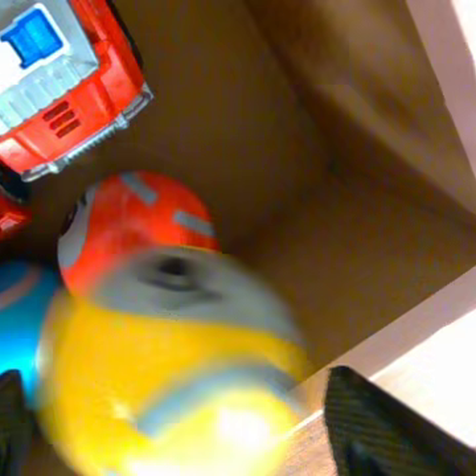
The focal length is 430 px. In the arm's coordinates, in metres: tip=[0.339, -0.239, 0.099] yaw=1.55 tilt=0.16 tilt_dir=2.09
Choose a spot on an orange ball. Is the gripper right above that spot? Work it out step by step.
Orange ball: at (140, 212)
Going straight down, the gripper lands at: (176, 390)
Gap right in the picture ≈ -0.004 m
Gap up in the picture ≈ 0.024 m
Picture right, in the arm's axes = (cos(yaw), sin(yaw)) = (cos(1.55), sin(1.55)) = (0.021, 1.000)
Picture up, in the arm's axes = (-sin(yaw), cos(yaw)) = (-1.000, 0.021)
Move = gap right * picture right + gap up * picture up = -0.004 * (0.021, 1.000) + 0.024 * (-1.000, 0.021) = (-0.024, -0.003) m
New position = tip + move = (0.339, -0.239) + (-0.024, -0.003) = (0.315, -0.242) m
Distance to move = sqrt((-0.024)^2 + (-0.003)^2) = 0.024 m
Lined up (within 0.02 m)? 0.024 >= 0.02, so no
